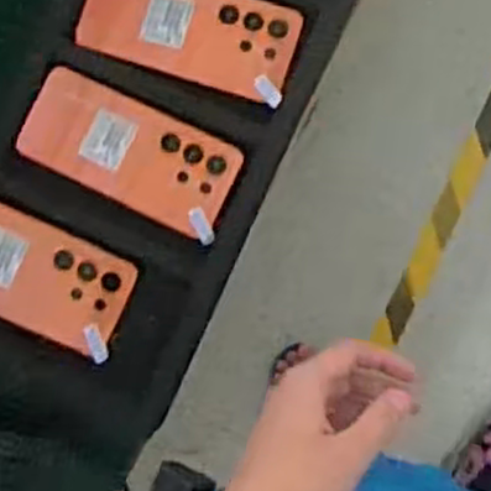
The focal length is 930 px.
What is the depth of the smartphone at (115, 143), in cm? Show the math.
Opposite edges: (31, 106), (227, 197)
Physical span across the view ≈ 17.3 cm
Apparent span = √((227 - 31)² + (197 - 106)²) = 216 px
Depth = focal length · physical span / apparent span = 930 · 17.3 / 216 = 74.5 cm
